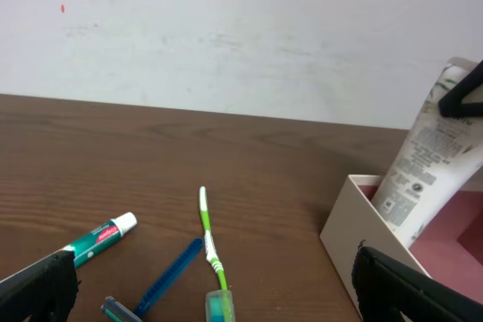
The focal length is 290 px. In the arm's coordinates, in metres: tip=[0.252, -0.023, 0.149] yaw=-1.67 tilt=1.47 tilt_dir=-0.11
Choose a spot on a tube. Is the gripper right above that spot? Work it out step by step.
Tube: pixel (446, 148)
Going straight down, the gripper lands: below the picture
Offset right in the picture ≈ 0.177 m
Offset up in the picture ≈ 0.122 m
Picture right, in the arm's axes = (cos(yaw), sin(yaw)) = (cos(-1.67), sin(-1.67)) = (-0.099, -0.995)
Picture up, in the arm's axes = (-sin(yaw), cos(yaw)) = (0.995, -0.099)
Move = offset right × picture right + offset up × picture up = 0.177 × (-0.099, -0.995) + 0.122 × (0.995, -0.099) = (0.104, -0.188) m
New position = tip + move = (0.252, -0.023) + (0.104, -0.188) = (0.356, -0.211) m
Length of the move = √(0.104² + (-0.188)²) = 0.215 m
Lined up (within 0.02 m)? 0.215 ≥ 0.02, so no
